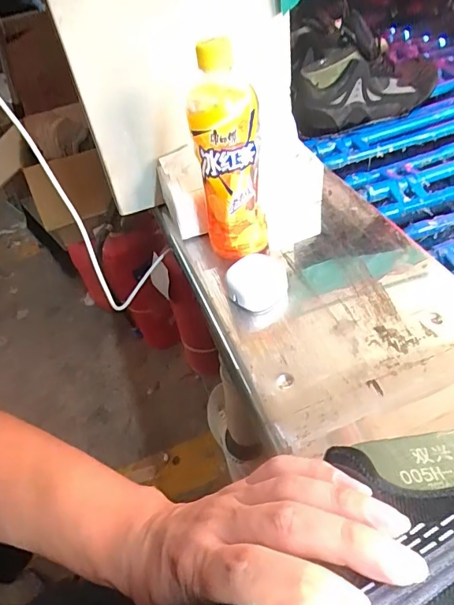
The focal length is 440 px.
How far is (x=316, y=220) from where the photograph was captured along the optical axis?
0.546m

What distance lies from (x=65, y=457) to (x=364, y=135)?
25.42 inches

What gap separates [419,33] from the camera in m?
1.032

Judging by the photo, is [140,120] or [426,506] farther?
[140,120]

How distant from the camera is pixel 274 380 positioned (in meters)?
0.369

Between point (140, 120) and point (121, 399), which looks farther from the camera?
point (121, 399)

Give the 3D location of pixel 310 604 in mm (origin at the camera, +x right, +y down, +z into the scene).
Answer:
(31, 112, 164)

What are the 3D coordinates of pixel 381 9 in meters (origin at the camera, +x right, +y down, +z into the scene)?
(0.391, -0.742, 1.119)

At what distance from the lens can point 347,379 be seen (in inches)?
14.11

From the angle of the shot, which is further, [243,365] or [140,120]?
[140,120]

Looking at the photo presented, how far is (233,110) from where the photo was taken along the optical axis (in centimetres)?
36.6

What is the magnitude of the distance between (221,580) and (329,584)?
0.047m

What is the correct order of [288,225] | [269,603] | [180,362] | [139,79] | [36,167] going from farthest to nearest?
[180,362] > [36,167] > [288,225] > [139,79] > [269,603]

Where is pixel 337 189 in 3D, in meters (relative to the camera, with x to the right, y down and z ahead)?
(0.142, -0.145, 0.566)

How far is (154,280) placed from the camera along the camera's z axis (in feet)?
3.572

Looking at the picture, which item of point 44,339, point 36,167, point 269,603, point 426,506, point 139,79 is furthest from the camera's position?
point 44,339

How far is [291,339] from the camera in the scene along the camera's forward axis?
0.397 meters

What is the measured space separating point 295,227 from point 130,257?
0.731 meters

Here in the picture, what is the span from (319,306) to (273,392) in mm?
108

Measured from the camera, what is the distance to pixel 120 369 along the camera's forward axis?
1.446m

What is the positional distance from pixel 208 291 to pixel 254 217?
0.296 ft

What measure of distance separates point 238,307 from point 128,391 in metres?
1.027

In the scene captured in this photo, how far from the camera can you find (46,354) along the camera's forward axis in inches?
62.99
